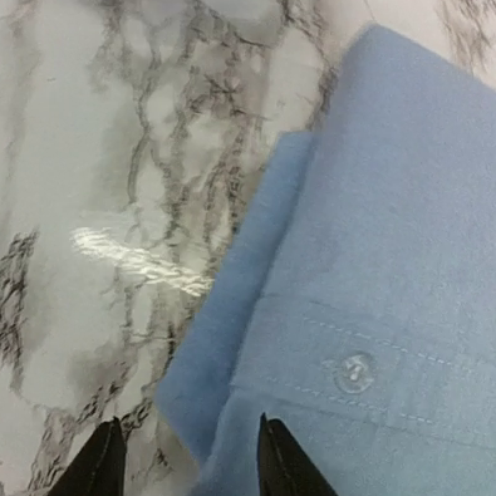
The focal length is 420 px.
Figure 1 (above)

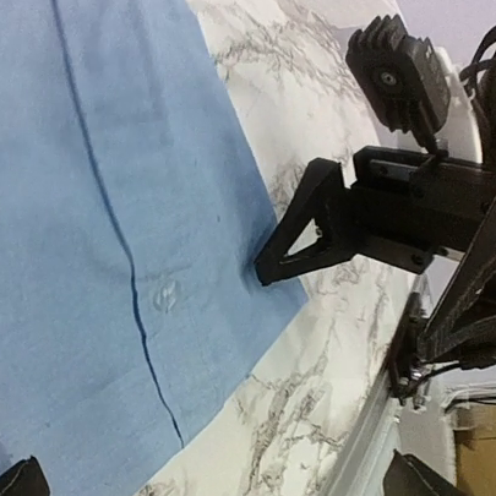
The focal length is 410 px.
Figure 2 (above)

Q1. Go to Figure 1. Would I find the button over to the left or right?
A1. Right.

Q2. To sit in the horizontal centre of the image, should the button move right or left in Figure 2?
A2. Right.

